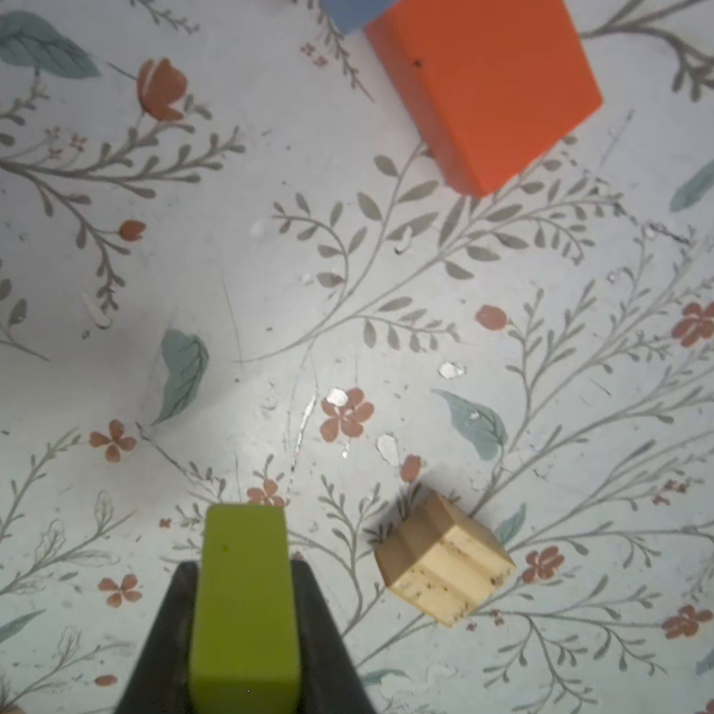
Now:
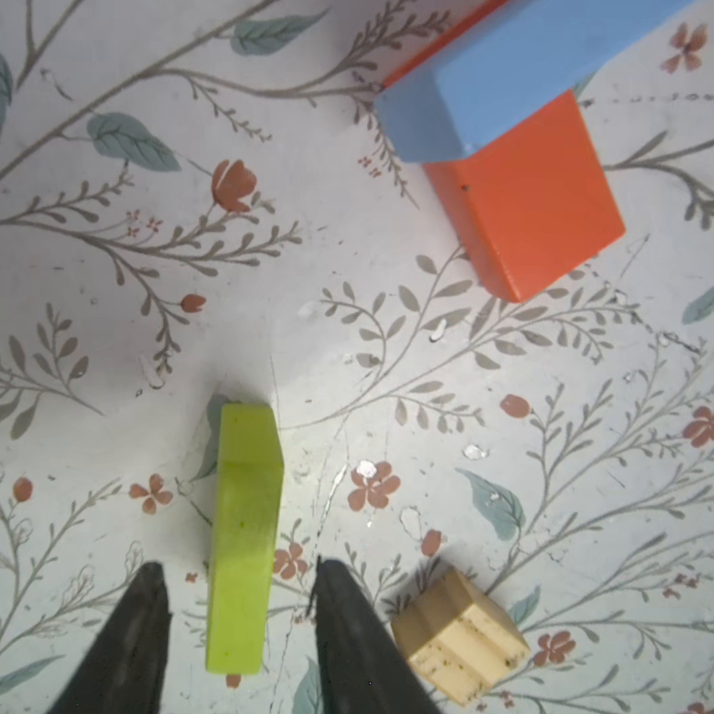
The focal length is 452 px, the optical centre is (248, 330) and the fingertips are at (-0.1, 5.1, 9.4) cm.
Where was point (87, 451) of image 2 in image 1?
[39, 401]
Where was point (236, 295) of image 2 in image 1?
[179, 217]
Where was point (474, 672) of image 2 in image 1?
[459, 593]
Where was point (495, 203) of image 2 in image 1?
[454, 81]
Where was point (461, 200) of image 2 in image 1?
[416, 81]
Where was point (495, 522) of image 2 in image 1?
[477, 442]
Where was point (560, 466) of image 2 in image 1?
[542, 378]
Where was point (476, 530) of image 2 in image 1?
[457, 451]
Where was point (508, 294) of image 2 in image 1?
[475, 188]
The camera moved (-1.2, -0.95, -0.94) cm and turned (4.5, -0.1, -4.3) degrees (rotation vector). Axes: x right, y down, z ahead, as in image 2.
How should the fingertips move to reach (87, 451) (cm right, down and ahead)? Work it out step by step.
In image 1: (39, 401)
Lens distortion: small
With the camera's turn undone = (39, 401) rotated by (-4.5, 0.1, 4.3) degrees = (31, 422)
Shift in x = 31 − 87 = -56 px
Pixels from centre = 31 − 248 = -217 px
Depth = (focal length × move right − pixels from centre × move ahead) / shift = (452 × (-1.2) − (-217) × (-0.94)) / (-56) = (-542.4 − 203.98) / (-56) = -746.38 / (-56) = 13.3 cm
Right of the camera ≈ -4.7 cm
Down from the camera ≈ 3.3 cm
Offset = (right, down, depth) − fingertips = (-4.7, 3.3, 13.3) − (-0.1, 5.1, 9.4) = (-4.6, -1.8, 3.9) cm
Would closing now pinch that exact spot? no
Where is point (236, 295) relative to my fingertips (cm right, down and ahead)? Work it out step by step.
In image 1: (179, 217)
Lens distortion: small
With the camera's turn undone = (179, 217) rotated by (-4.5, 0.1, 4.3) degrees = (188, 249)
Shift in x = 188 − 236 = -48 px
Pixels from centre = 188 − 248 = -60 px
Depth = (focal length × move right − pixels from centre × move ahead) / shift = (452 × (-1.2) − (-60) × (-0.94)) / (-48) = (-542.4 − 56.4) / (-48) = -598.8 / (-48) = 12.5 cm
Right of the camera = (x − centre x) × depth / focal length = (236 − 248) × 12.5 / 452 = -0.3 cm
Down from the camera = (y − centre y) × depth / focal length = (295 − 330) × 12.5 / 452 = -1.0 cm
Offset = (right, down, depth) − fingertips = (-0.3, -1.0, 12.5) − (-0.1, 5.1, 9.4) = (-0.2, -6.1, 3.1) cm
Would closing now pinch that exact spot? no
